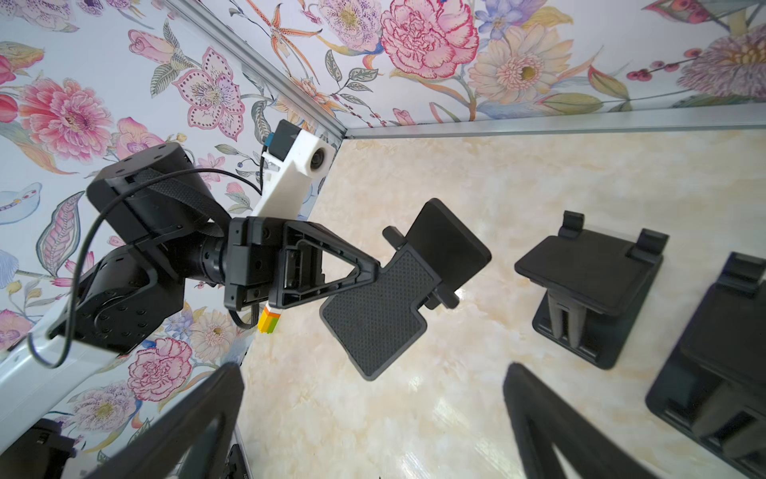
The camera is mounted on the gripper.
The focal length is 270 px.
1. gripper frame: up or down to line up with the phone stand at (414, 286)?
down
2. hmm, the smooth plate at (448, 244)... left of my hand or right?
right
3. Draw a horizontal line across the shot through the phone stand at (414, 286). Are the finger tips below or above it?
below
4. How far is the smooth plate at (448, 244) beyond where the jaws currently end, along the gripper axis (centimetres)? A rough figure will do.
14 centimetres
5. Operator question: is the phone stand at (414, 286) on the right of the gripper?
yes
